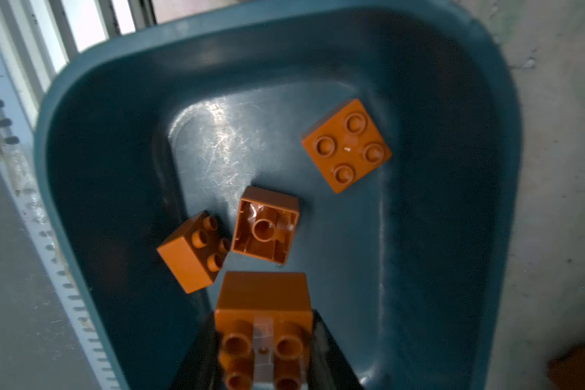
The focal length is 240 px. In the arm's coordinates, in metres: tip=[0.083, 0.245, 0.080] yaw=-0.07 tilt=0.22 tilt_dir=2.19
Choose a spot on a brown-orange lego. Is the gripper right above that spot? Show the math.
Brown-orange lego: at (261, 295)
Spot straight below the gripper: (257, 323)
Offset right in the image ≈ 0.003 m
Offset up in the image ≈ 0.016 m
Image right, in the arm's axes = (cos(yaw), sin(yaw)) = (cos(-0.07), sin(-0.07)) = (0.998, -0.070)
Image up, in the arm's axes = (-sin(yaw), cos(yaw)) = (0.070, 0.998)
Move = offset right * image right + offset up * image up = 0.003 * (0.998, -0.070) + 0.016 * (0.070, 0.998) = (0.004, 0.016) m
Target = tip + move = (0.083, 0.245) + (0.004, 0.016) = (0.087, 0.261) m
Length of the move = sqrt(0.004^2 + 0.016^2) = 0.016 m
Lined up (within 0.02 m)? 0.016 < 0.02, so yes
